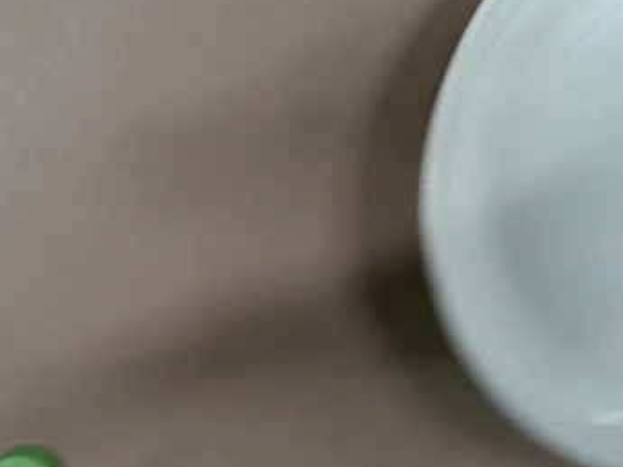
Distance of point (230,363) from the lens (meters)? It's about 0.24 m away.
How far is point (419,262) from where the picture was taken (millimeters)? The camera is 238 mm from point (419,262).
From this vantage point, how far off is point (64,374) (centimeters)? 23 cm from the camera.
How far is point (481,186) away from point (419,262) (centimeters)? Somewhere around 3 cm.
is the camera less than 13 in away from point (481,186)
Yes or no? Yes.
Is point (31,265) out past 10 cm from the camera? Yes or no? Yes.
